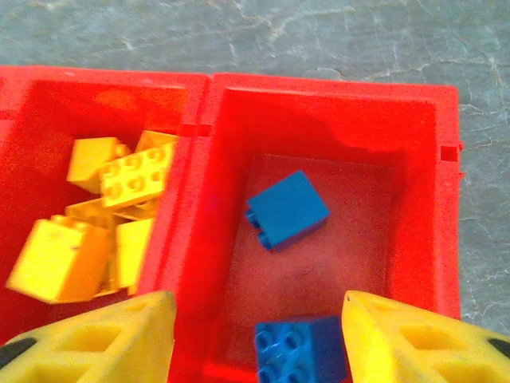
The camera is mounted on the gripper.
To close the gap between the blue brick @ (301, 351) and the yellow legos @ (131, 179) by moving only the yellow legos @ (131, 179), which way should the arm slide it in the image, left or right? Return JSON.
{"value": "right"}
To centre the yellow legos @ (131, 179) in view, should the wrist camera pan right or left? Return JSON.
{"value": "left"}
